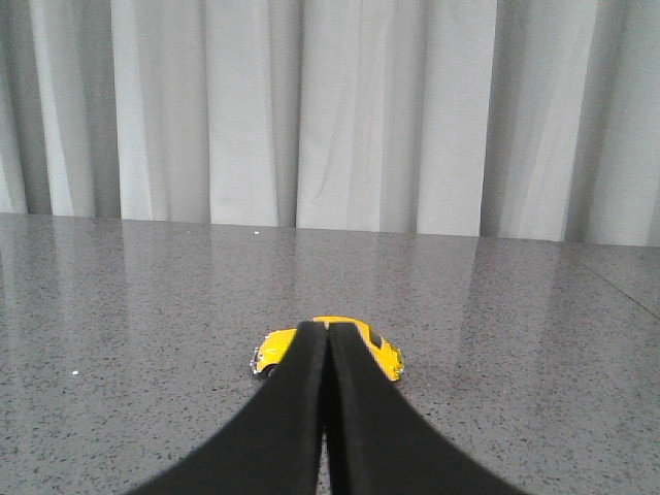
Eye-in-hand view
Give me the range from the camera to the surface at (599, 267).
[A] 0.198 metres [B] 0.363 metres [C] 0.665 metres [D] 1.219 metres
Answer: [C] 0.665 metres
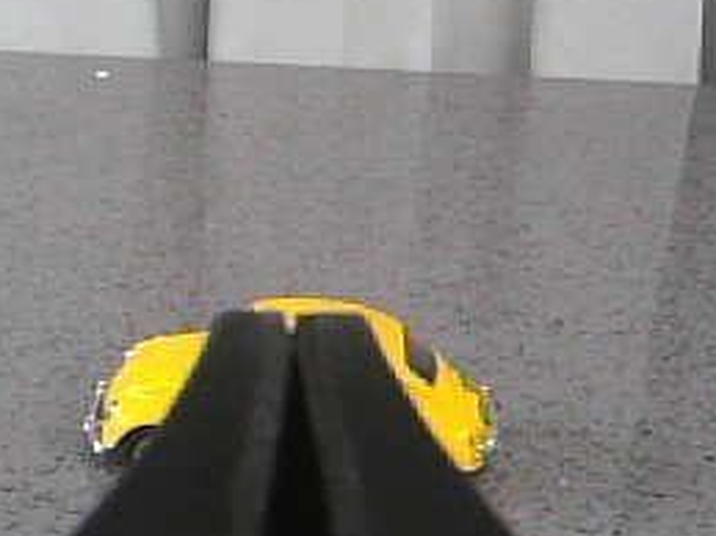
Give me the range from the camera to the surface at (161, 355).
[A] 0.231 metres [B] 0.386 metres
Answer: [B] 0.386 metres
